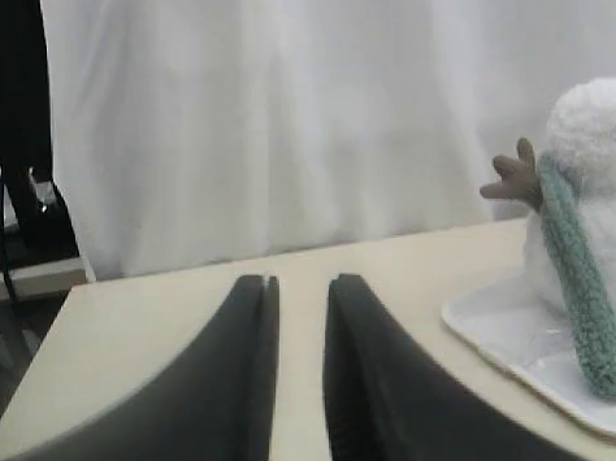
How far back from the lens is the spot at pixel <268, 173>?
Somewhere near 70.5 cm.
Which is nearer to us in this shot, the spot at pixel <455, 414> or the spot at pixel <35, 142>?
Pretty sure it's the spot at pixel <455, 414>.
distance from camera to the spot at pixel <541, 127>?
Maybe 71.8 cm.
Which has more distance from the camera: the spot at pixel <569, 173> or the spot at pixel <181, 162>?
That's the spot at pixel <181, 162>.
What's the depth of the spot at pixel <393, 433> in this frame?
It's about 6.8 cm away.
